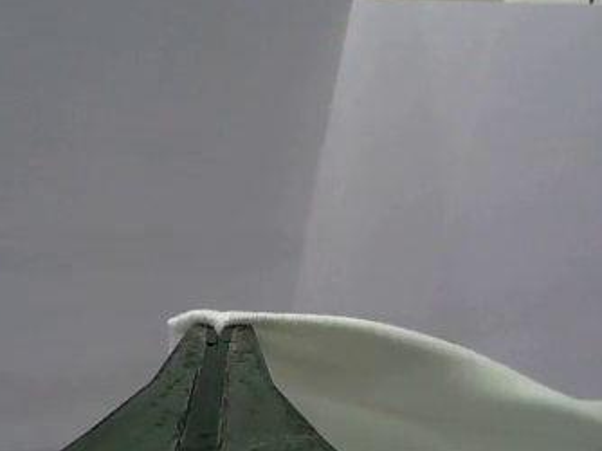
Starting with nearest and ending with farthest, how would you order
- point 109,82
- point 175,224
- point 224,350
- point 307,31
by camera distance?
point 224,350, point 109,82, point 175,224, point 307,31

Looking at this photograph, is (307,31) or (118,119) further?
(307,31)

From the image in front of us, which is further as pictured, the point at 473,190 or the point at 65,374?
the point at 473,190

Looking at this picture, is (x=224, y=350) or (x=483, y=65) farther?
(x=483, y=65)

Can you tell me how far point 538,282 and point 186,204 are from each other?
47.9cm

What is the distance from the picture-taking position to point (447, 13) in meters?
1.04

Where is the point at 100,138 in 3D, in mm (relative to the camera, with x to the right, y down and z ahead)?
(-246, -107, 855)

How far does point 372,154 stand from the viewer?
1102mm

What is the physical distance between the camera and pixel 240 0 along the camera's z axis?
0.97 m

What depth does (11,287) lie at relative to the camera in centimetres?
81.1

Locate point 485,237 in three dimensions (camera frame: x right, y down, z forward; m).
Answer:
(0.251, 0.017, 0.988)

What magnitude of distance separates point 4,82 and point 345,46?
56.5 cm

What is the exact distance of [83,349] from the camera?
905 mm

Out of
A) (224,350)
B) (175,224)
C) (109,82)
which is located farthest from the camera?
(175,224)

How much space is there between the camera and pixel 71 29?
31.36 inches

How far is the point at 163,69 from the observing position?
2.954 feet

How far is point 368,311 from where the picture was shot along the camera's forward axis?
1091 millimetres

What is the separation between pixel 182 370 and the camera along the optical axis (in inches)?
4.34

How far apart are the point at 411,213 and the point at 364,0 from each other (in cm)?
34.4

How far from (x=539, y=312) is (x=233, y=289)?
43.8 cm

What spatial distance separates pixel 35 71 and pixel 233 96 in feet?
0.98

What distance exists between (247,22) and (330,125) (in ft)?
0.79

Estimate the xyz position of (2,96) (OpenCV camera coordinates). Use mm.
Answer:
(-326, -141, 756)
